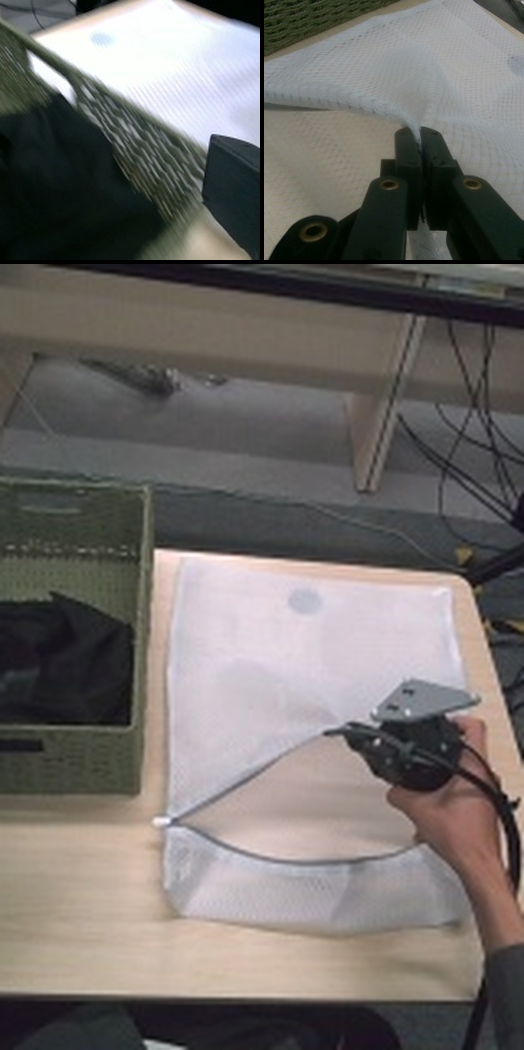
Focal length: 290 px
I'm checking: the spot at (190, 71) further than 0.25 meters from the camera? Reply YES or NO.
YES
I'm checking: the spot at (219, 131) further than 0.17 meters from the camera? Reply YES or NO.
YES
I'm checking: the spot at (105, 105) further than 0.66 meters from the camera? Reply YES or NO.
NO
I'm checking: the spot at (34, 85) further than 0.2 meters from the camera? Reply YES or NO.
YES
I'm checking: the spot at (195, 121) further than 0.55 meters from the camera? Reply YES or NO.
NO
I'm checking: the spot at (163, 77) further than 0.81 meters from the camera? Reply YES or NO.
NO
